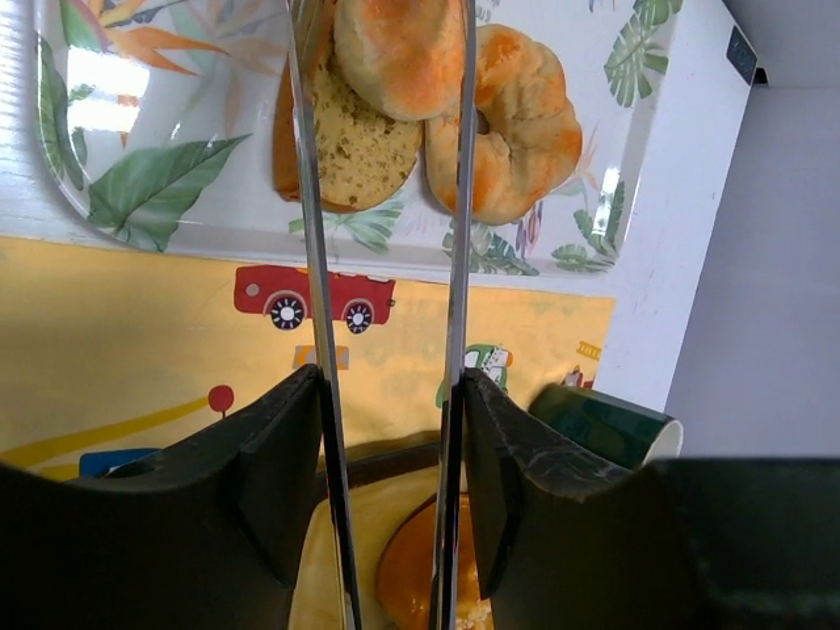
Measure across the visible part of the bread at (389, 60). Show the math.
Real size ≈ 5.3 cm
Endpoints: (339, 60), (462, 60)
Apparent size = 462 - 339 = 123 px
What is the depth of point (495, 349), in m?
0.406
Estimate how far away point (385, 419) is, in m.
0.341
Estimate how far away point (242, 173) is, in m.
0.232
